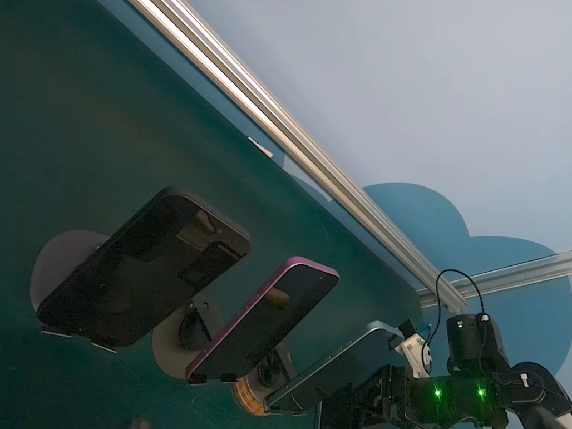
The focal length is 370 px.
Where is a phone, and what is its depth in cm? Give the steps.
Position in the image: (302, 281)
Edges: (204, 382), (319, 264)
Size in the image = √((319 − 204)² + (382 − 264)²) = 165 px
Physical size ≈ 14.9 cm
Distance from the camera = focal length × physical size ÷ size in the image = 370 × 14.9 ÷ 165 = 33.4 cm
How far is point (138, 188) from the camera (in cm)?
37.8
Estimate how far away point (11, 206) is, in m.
0.288
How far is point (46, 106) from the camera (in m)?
0.329
